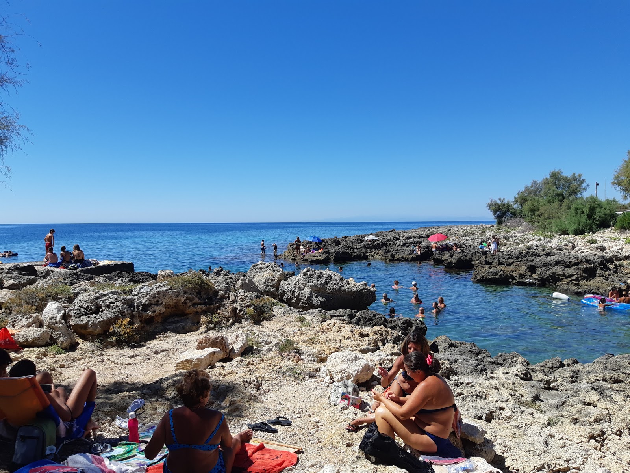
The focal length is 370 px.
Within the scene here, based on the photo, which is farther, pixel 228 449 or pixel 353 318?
pixel 353 318

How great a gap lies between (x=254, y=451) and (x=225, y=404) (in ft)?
4.89

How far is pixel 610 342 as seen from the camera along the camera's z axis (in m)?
12.0

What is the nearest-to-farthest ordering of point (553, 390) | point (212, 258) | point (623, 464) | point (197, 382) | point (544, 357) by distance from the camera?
point (197, 382) < point (623, 464) < point (553, 390) < point (544, 357) < point (212, 258)

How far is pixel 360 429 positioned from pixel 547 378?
5133 millimetres

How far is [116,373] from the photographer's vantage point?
6.80 meters

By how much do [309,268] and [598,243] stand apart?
94.3 ft

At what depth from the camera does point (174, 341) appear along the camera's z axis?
8.81 m

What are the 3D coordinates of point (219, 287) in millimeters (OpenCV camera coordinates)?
(-2817, 1510, 10984)

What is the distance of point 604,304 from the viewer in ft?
53.4

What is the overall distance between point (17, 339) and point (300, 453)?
21.6 ft

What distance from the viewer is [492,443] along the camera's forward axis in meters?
4.66

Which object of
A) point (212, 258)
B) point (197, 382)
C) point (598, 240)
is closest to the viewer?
point (197, 382)

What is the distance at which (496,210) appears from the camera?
6375 cm

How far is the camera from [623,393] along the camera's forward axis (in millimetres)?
6930

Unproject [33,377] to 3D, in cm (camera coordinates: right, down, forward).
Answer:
(-281, 140, 374)

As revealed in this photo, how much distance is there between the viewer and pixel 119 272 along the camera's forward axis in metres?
19.0

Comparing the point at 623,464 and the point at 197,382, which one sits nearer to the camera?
the point at 197,382

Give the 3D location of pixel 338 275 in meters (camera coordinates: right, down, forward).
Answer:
(0.85, 1.44, 13.77)

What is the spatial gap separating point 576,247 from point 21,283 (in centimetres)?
3591

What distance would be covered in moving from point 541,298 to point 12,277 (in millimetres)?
22787

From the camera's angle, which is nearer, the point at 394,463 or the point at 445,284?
the point at 394,463

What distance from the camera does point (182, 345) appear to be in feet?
28.1
